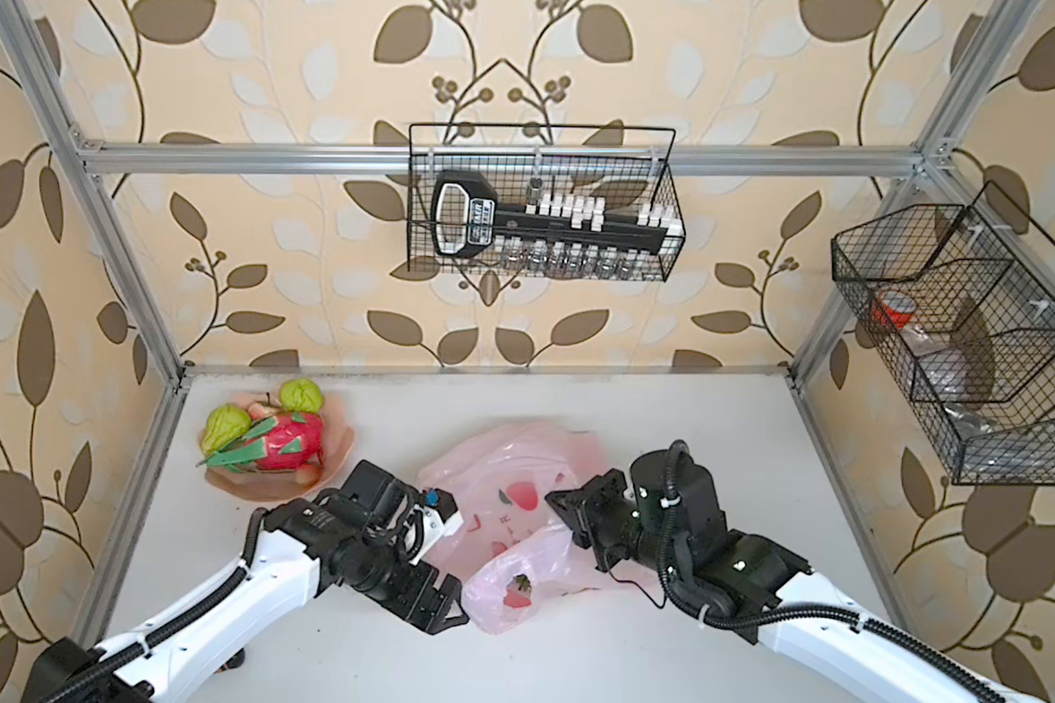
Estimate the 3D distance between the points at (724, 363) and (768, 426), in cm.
16.6
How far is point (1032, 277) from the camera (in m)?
0.736
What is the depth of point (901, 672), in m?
0.474
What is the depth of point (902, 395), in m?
0.775
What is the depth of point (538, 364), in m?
1.260
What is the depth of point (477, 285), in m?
1.119
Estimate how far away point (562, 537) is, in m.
0.723
